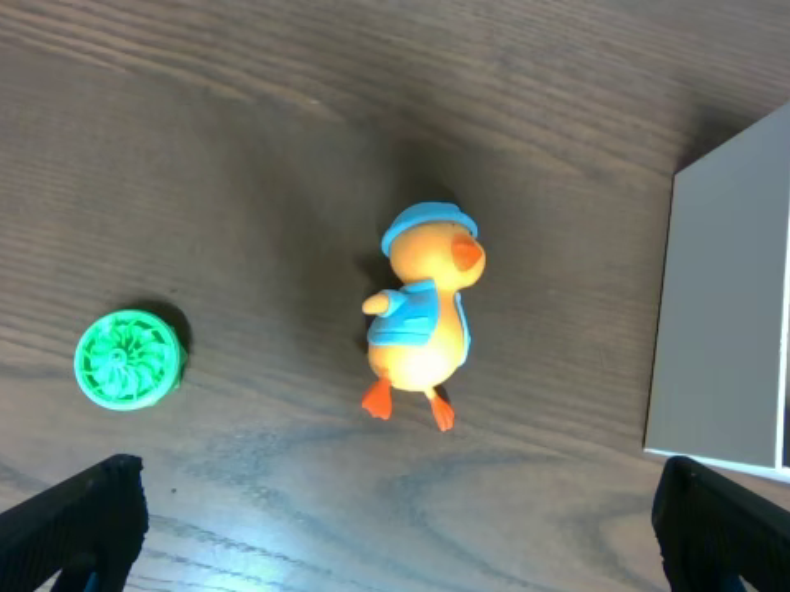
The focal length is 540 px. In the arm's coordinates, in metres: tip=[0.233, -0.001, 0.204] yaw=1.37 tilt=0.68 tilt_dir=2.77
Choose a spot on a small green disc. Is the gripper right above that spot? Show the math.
Small green disc: pixel (130, 356)
Where the gripper would land: (338, 436)
Gap right in the picture ≈ -0.109 m
Gap up in the picture ≈ 0.041 m
Picture right, in the arm's axes = (cos(yaw), sin(yaw)) = (cos(1.37), sin(1.37)) = (0.199, 0.980)
Picture up, in the arm's axes = (-sin(yaw), cos(yaw)) = (-0.980, 0.199)
Move = gap right · picture right + gap up · picture up = -0.109 · (0.199, 0.980) + 0.041 · (-0.980, 0.199) = (-0.062, -0.099) m
New position = tip + move = (0.233, -0.001) + (-0.062, -0.099) = (0.171, -0.100) m
Length of the move = √((-0.062)² + (-0.099)²) = 0.117 m
Lined up (within 0.02 m)? 0.117 ≥ 0.02, so no
